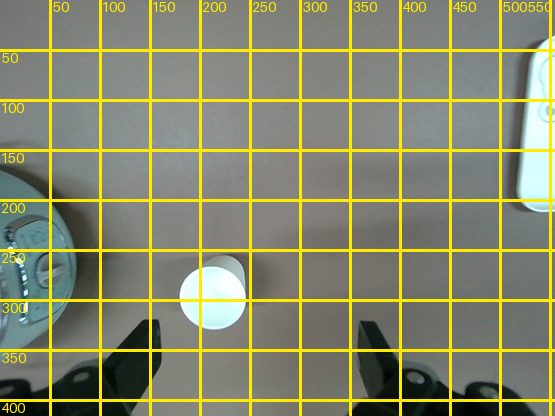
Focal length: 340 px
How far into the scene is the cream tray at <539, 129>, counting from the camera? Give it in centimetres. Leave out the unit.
43.6
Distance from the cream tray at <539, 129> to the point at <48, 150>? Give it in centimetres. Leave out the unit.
64.7
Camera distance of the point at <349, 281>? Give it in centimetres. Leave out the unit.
47.2
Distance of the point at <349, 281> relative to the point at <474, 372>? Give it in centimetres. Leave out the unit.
23.8
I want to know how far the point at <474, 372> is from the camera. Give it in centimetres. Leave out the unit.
49.4
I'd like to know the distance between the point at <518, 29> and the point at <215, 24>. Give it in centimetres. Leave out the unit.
38.0
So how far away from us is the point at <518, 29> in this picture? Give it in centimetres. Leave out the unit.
41.9
